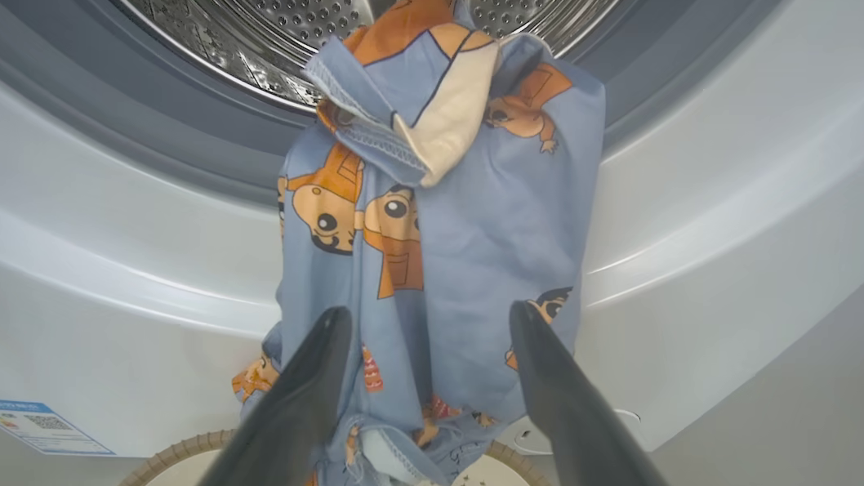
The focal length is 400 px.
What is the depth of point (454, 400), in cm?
18.7
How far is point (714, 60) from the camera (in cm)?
15.4
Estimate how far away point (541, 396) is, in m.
0.079
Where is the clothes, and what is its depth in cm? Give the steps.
Position in the image: (442, 228)
Endpoints: (282, 232), (580, 300)
Size in the image = sqrt((580 - 282)**2 + (300 - 232)**2) = 306 px
Physical size ~ 13.9 cm
Depth = focal length * physical size / size in the image = 400 * 13.9 / 306 = 18.2 cm
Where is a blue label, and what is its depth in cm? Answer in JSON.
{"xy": [33, 424], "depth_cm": 29.9}
